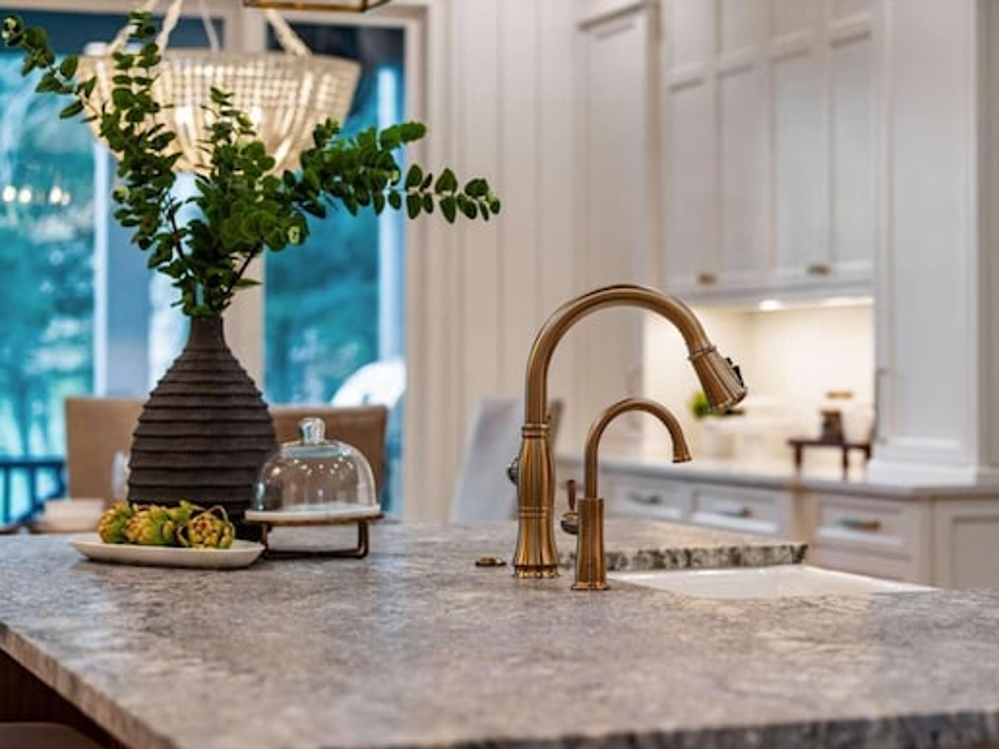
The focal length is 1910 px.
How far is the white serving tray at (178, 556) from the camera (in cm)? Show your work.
Edge pixels: (73, 547), (261, 555)
Physical span ≈ 25.7 cm
Span in the image = √((261 − 73)² + (555 − 547)²) = 188 px
Distance from the camera = focal length × physical span / span in the image = 1910 × 25.7 / 188 = 261.1 cm
